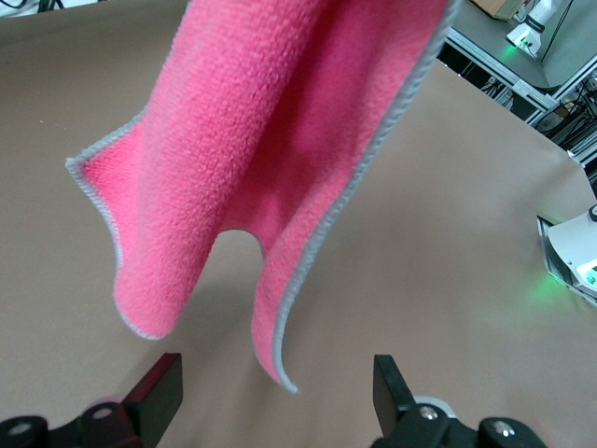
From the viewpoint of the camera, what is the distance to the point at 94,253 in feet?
1.12

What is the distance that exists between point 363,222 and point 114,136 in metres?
0.44

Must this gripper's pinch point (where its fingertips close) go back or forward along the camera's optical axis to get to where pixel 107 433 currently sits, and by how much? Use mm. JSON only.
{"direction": "back", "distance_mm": 68}

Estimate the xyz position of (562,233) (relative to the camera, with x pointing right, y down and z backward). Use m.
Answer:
(0.567, 0.012, -0.780)

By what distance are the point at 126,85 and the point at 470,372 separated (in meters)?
0.60

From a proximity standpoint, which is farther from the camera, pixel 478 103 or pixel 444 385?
pixel 478 103

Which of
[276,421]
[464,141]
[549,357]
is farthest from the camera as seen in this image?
[464,141]

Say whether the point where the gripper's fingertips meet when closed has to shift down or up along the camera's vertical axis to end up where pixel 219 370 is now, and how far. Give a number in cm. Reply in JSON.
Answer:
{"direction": "down", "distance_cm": 6.8}

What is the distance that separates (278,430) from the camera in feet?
1.05

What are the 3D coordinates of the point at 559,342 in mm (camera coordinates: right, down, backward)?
(423, 187, -587)

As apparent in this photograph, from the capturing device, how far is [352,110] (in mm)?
117

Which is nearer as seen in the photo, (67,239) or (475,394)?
(67,239)

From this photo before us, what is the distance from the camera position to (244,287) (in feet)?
1.28

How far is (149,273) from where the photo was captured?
0.483 ft

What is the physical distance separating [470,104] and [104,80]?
1.06 meters

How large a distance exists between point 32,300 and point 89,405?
0.10 meters

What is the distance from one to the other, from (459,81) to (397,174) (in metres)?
0.79

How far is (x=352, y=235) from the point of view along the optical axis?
1.699ft

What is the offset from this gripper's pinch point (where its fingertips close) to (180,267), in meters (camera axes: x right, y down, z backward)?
(-0.039, -0.046, 0.018)

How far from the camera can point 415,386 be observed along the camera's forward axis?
411mm

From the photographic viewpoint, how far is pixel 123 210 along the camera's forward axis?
15.1 centimetres

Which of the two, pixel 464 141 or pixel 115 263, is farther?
pixel 464 141

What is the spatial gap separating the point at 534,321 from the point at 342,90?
2.075ft

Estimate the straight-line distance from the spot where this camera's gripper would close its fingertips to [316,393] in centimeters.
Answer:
21.9

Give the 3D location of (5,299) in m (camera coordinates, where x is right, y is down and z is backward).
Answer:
(-0.239, 0.057, -0.289)

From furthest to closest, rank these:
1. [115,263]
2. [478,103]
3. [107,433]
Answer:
[478,103] > [115,263] > [107,433]

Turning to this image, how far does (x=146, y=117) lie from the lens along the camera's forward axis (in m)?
0.13
